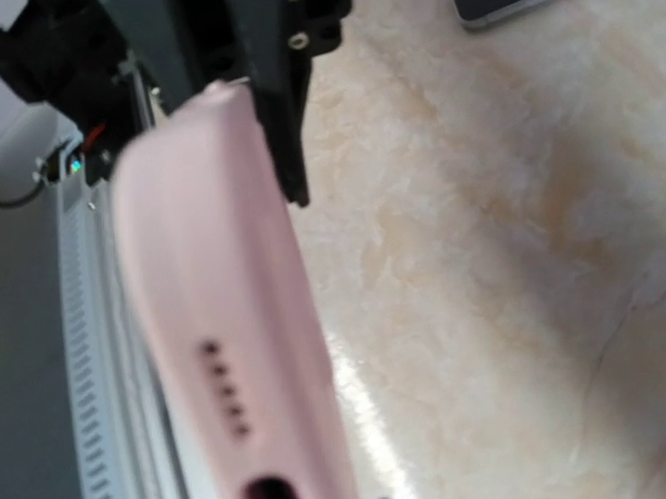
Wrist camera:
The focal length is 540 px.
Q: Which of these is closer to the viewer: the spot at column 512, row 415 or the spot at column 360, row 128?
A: the spot at column 512, row 415
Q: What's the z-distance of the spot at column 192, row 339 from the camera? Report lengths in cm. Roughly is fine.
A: 4 cm
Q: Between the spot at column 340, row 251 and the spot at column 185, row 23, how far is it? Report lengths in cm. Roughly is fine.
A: 19 cm
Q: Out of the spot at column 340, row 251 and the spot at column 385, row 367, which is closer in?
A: the spot at column 385, row 367
